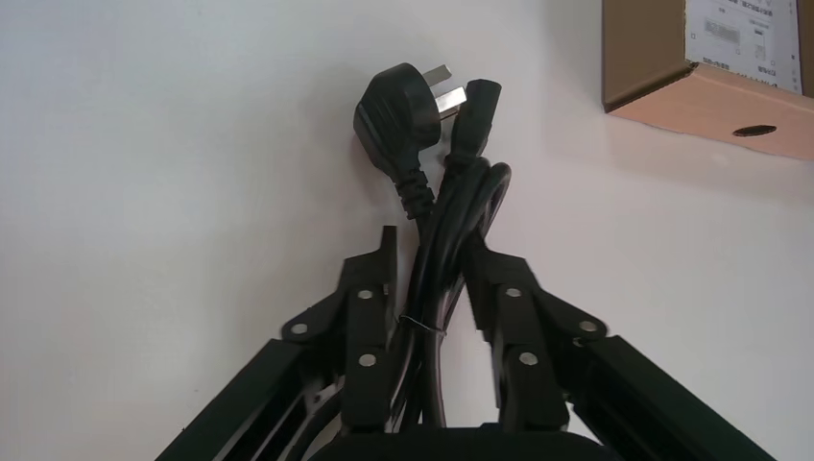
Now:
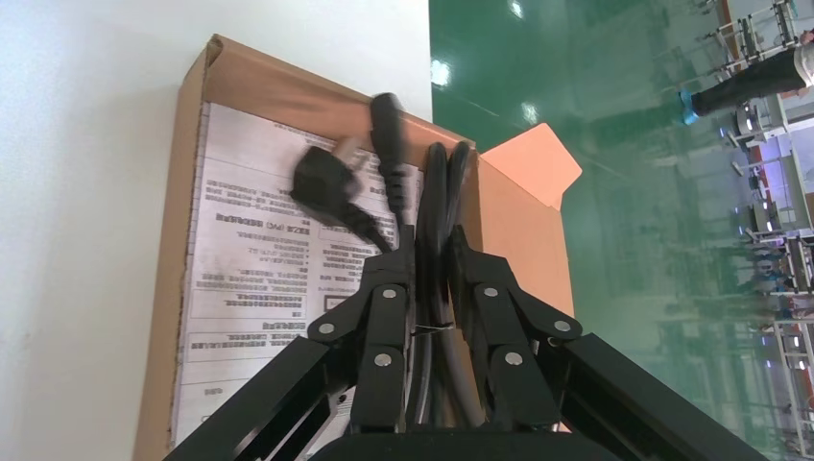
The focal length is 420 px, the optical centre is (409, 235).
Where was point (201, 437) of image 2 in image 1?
on the gripper
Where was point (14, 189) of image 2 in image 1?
out of view
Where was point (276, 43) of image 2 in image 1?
out of view
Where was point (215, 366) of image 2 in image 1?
out of view
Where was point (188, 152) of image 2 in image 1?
out of view
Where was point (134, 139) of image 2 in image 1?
out of view
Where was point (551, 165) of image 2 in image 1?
out of view
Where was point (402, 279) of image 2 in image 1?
on the gripper
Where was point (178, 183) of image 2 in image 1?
out of view
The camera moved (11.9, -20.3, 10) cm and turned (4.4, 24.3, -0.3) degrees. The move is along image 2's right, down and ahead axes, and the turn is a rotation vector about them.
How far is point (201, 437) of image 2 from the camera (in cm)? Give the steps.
Same point in image 1: it moves with the camera, so can't triangulate
Estimated depth: about 7.0 cm
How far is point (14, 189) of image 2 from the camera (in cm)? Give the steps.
Same point in image 1: out of view, so can't triangulate
Estimated depth: about 16.4 cm
